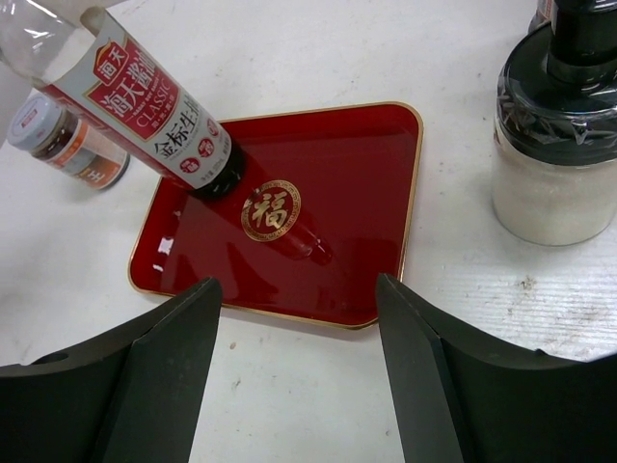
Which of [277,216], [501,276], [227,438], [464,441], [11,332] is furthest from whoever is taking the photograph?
[11,332]

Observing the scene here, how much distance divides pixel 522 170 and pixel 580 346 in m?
0.102

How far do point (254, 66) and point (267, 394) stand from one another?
319mm

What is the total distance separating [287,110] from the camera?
35.1cm

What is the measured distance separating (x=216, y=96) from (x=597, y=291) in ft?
1.217

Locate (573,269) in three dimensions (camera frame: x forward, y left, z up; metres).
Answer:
(0.208, -0.146, -0.019)

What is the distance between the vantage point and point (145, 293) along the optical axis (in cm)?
33.9

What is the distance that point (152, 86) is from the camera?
24.5 centimetres

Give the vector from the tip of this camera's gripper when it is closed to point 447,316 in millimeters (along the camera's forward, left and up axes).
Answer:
(-52, -40, -2)

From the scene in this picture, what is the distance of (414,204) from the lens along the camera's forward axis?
0.862 ft

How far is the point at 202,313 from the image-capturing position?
0.125 meters

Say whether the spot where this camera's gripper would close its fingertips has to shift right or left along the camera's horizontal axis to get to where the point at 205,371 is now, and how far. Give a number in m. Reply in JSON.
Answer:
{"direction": "left", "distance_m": 0.030}

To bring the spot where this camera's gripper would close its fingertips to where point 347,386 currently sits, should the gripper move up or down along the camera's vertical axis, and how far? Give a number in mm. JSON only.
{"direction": "down", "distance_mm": 75}

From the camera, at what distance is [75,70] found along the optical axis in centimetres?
21.1

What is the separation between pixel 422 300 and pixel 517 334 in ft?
0.428

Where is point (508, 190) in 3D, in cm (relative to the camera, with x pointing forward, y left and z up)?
(19.2, -10.1, 2.3)

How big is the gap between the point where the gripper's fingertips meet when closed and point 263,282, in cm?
14.2

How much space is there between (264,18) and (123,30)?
0.234m

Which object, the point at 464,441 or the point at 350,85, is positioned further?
the point at 350,85

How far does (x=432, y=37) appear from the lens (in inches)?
12.31

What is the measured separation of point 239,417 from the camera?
256 mm

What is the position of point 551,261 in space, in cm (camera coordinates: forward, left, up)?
(21.4, -13.8, -1.5)

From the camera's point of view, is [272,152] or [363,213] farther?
[272,152]

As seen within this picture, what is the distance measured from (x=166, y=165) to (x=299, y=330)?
0.157m

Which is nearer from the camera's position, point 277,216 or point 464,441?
point 464,441

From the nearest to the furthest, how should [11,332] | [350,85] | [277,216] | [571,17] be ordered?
1. [571,17]
2. [277,216]
3. [350,85]
4. [11,332]

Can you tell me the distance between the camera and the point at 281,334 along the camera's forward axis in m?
0.268
